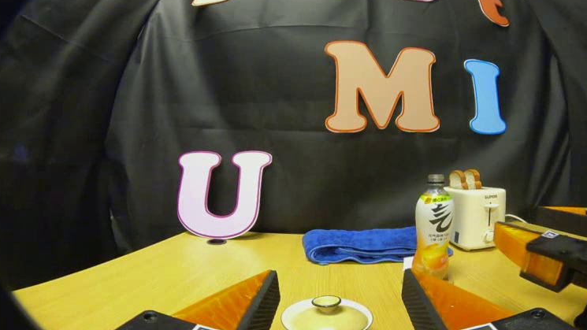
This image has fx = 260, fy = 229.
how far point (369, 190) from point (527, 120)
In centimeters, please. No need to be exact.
Estimated: 61 centimeters.
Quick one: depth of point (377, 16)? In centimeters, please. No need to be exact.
Approximately 71 centimeters.
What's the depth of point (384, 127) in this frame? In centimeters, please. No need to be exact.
It's about 68 centimeters away.
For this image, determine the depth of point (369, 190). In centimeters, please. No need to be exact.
70 centimeters from the camera.
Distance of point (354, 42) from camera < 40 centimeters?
Nope.
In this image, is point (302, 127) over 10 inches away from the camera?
Yep.
